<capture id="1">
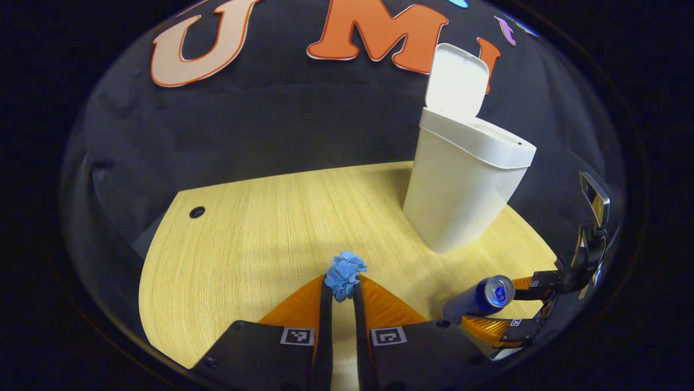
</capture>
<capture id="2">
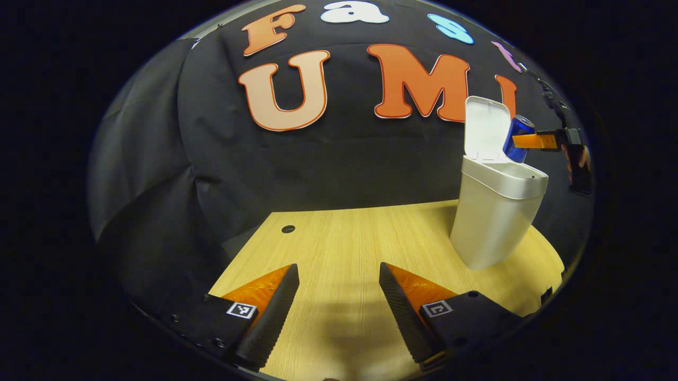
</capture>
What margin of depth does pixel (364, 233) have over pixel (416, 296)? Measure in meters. Approx. 0.43 m.
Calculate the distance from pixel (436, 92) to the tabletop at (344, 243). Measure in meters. Approx. 0.60 m.
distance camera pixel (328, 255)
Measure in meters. Approx. 0.45 m.
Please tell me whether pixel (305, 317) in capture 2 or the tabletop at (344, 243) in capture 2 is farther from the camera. The tabletop at (344, 243) in capture 2.
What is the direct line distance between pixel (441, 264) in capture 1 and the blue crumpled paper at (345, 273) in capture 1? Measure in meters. Approx. 0.29 m.
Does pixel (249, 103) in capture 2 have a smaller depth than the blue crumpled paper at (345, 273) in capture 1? No.
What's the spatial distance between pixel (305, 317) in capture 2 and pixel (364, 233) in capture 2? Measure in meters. Approx. 0.33 m.
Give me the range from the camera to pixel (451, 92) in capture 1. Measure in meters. Approx. 0.30 m.
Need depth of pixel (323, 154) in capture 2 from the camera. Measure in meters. Approx. 0.51 m.
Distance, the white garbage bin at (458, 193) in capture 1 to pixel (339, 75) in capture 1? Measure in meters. Approx. 0.37 m.
